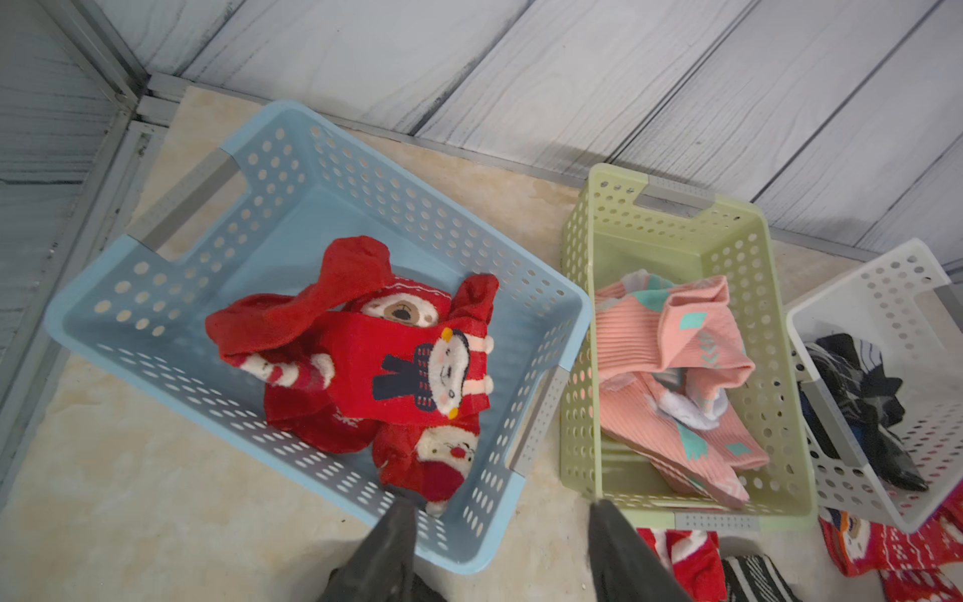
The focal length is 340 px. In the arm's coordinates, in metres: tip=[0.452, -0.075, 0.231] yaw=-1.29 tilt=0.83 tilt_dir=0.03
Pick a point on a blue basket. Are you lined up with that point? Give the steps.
Blue basket: pixel (171, 292)
Where the gripper would land, going straight down: (431, 466)
Offset right in the picture ~ -0.197 m
Offset up in the picture ~ 0.116 m
Picture right, in the arm's axes = (cos(yaw), sin(yaw)) = (cos(-1.29), sin(-1.29)) = (0.277, -0.961)
Picture up, in the arm's axes = (-sin(yaw), cos(yaw)) = (0.961, 0.277)
Move = offset right * picture right + offset up * picture up = -0.197 * (0.277, -0.961) + 0.116 * (0.961, 0.277) = (0.057, 0.221) m
Goal = tip + move = (0.452, -0.075) + (0.057, 0.221) = (0.509, 0.146) m
Distance to move = sqrt(0.057**2 + 0.221**2) = 0.228 m
Lined up (within 0.02 m)? 0.228 >= 0.02, so no
